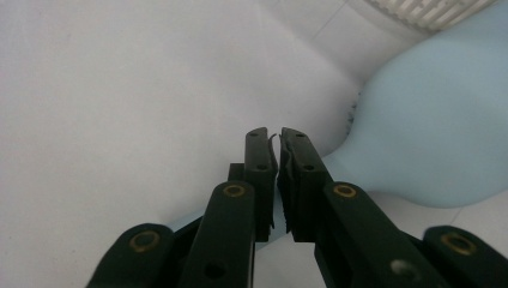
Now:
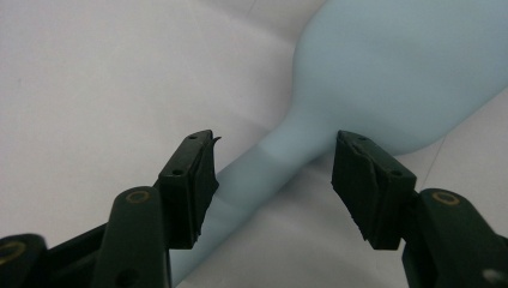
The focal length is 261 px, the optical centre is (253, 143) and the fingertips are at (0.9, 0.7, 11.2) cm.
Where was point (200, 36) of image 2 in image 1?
[262, 45]
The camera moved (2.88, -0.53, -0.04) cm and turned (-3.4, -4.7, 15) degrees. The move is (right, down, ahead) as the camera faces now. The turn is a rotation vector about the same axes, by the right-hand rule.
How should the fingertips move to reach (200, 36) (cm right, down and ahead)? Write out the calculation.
In image 1: (262, 45)
Lens distortion: small
With the camera's turn undone = (262, 45) rotated by (3.4, 4.7, -15) degrees = (255, 25)
Shift in x = 255 - 200 = 55 px
Pixels from centre = 255 - 253 = 2 px
Depth = (focal length × move right - pixels from centre × move ahead) / shift = (261 × 2.88 - 2 × (-0.04)) / 55 = (751.68 - (-0.08)) / 55 = 751.76 / 55 = 13.7 cm
Right of the camera = (x - centre x) × depth / focal length = (200 - 253) × 13.7 / 261 = -2.8 cm
Down from the camera = (y - centre y) × depth / focal length = (36 - 143) × 13.7 / 261 = -5.6 cm
Offset = (right, down, depth) - fingertips = (-2.8, -5.6, 13.7) - (0.9, 0.7, 11.2) = (-3.7, -6.3, 2.5) cm
Between the fingers? no
